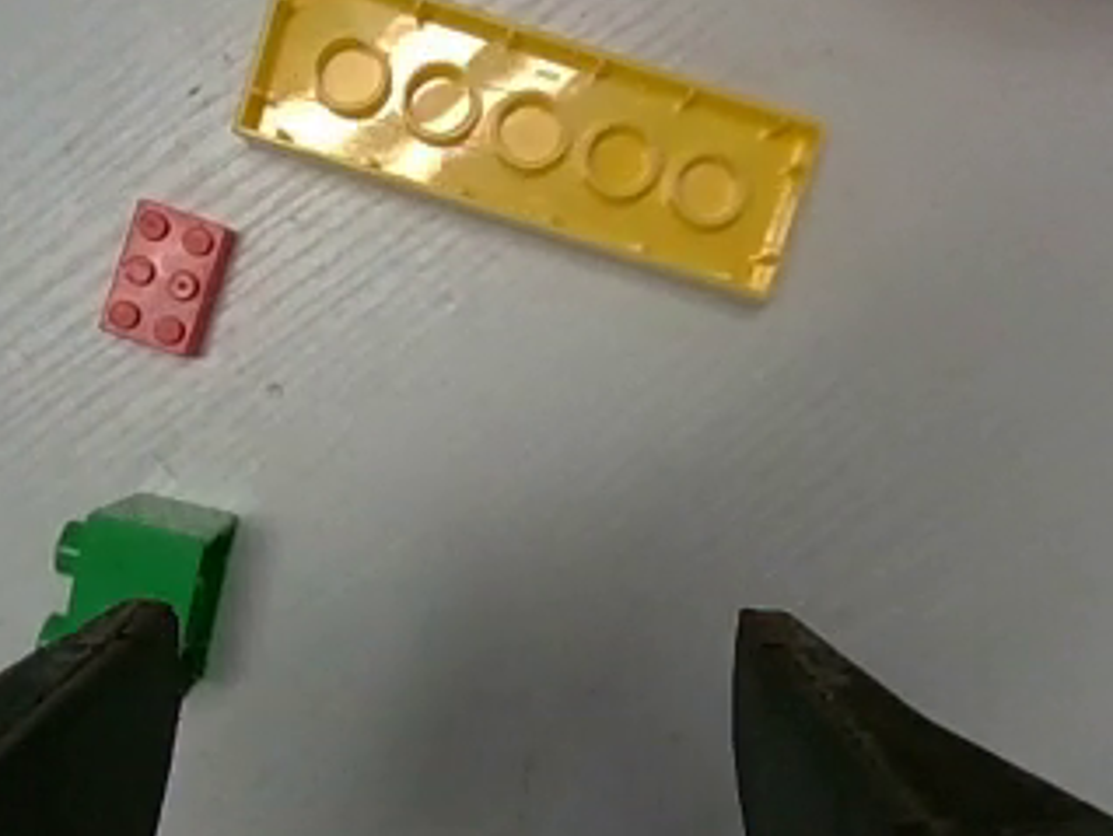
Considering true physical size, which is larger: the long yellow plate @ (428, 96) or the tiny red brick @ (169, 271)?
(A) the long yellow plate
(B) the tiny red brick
(A)
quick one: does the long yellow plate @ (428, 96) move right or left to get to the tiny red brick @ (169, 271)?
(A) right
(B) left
(B)
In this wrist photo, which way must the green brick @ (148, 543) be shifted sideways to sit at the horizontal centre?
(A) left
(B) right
(B)
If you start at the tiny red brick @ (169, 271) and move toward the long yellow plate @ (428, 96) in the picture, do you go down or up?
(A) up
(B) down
(A)
